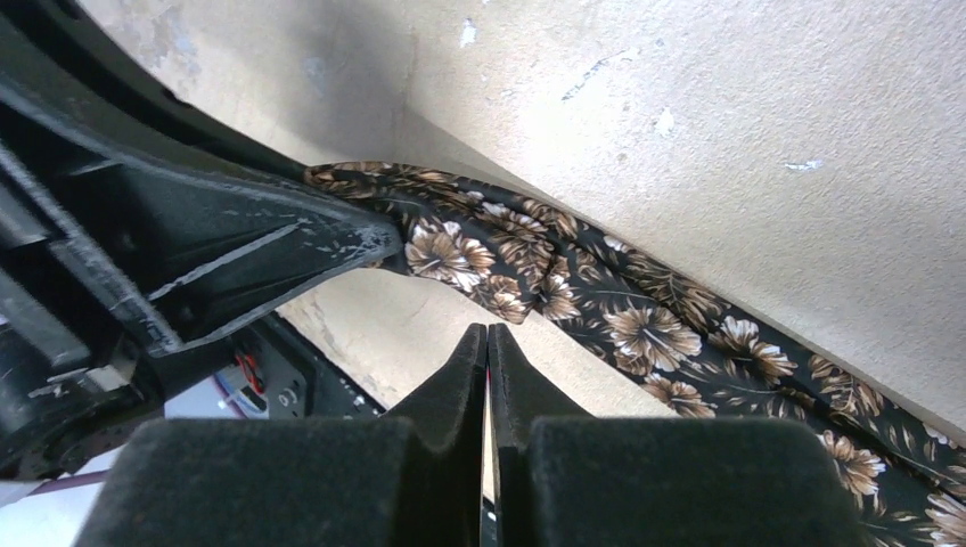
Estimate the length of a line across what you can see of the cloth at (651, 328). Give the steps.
Physical size ≈ 4.0 cm
Opposite edges: (625, 375), (682, 274)
Apparent size = √((682 − 625)² + (375 − 274)²) = 116 px
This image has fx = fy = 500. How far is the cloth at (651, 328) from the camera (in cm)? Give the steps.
Distance from the camera = focal length × physical size ÷ apparent size = 500 × 4.0 ÷ 116 = 17.2 cm
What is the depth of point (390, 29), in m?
0.179
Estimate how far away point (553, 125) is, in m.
0.159
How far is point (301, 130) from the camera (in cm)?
23.5
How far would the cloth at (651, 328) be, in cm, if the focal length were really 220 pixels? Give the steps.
Distance from the camera = focal length × physical size ÷ apparent size = 220 × 4.0 ÷ 116 = 7.6 cm
